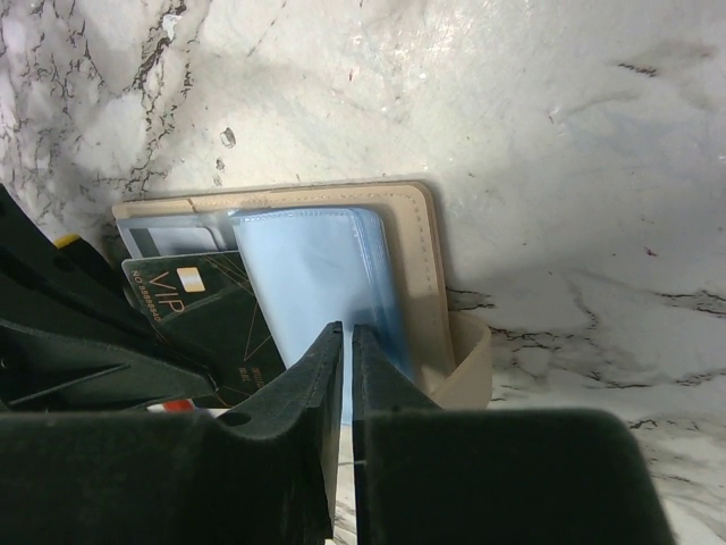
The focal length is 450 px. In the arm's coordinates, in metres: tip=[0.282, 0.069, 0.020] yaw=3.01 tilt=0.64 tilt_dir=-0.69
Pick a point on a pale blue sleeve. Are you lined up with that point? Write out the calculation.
Pale blue sleeve: at (312, 268)
Going straight down, the gripper lands at: (354, 328)
Gap right in the picture: about -0.017 m
Gap up in the picture: about 0.019 m
Picture right, in the arm's axes = (cos(yaw), sin(yaw)) = (cos(3.01), sin(3.01)) = (-0.991, 0.131)
Picture up, in the arm's axes = (-sin(yaw), cos(yaw)) = (-0.131, -0.991)
Move = gap right * picture right + gap up * picture up = -0.017 * (-0.991, 0.131) + 0.019 * (-0.131, -0.991) = (0.014, -0.021) m
Target = tip + move = (0.282, 0.069) + (0.014, -0.021) = (0.296, 0.048) m
Length of the move = sqrt(0.014^2 + (-0.021)^2) = 0.025 m
Lined up (within 0.02 m)? 0.025 >= 0.02, so no
